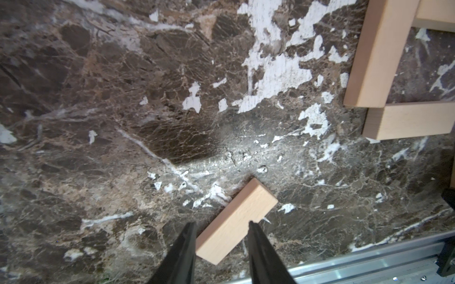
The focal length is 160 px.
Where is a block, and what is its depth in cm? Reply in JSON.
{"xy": [255, 200], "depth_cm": 14.6}
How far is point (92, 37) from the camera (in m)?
0.103
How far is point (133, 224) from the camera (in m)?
0.148
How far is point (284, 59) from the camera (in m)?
0.126
